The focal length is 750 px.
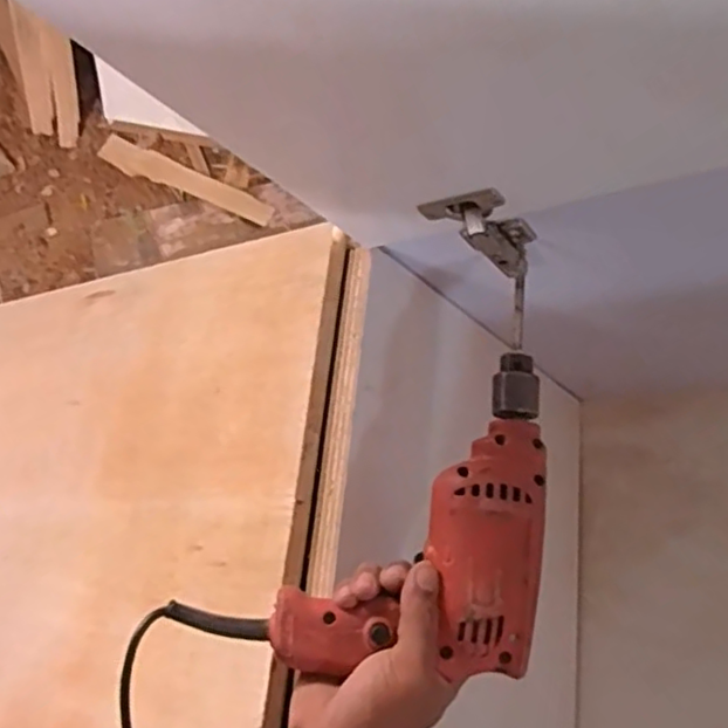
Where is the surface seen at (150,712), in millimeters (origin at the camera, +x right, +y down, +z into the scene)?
(-157, 256, 554)

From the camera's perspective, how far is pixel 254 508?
0.564 meters

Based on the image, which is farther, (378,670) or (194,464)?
(194,464)

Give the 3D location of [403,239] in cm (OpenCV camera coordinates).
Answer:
(3.1, -9.7, 58.5)

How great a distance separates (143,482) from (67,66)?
128.6cm

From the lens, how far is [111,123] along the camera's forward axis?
64.25 inches

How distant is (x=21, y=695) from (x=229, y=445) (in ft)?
0.972

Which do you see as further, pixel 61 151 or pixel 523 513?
pixel 61 151

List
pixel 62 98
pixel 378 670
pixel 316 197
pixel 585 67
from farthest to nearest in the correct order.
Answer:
pixel 62 98 > pixel 316 197 > pixel 378 670 > pixel 585 67

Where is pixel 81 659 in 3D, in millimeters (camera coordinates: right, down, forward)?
(-234, 245, 624)

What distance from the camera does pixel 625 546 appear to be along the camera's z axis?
34.39 inches

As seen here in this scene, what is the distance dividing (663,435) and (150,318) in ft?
1.941

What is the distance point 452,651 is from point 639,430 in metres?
0.515

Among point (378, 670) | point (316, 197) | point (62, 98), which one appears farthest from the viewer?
point (62, 98)

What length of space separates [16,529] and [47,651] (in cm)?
13.2

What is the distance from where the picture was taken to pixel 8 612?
0.699 metres

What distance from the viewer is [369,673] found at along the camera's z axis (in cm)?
45.3

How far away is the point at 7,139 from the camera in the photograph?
167.5 centimetres

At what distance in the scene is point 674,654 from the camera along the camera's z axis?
2.650 ft

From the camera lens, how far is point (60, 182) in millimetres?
1635

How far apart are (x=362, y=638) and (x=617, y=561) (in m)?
0.502

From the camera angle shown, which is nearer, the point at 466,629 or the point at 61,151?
the point at 466,629

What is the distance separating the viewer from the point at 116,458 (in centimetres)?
67.7
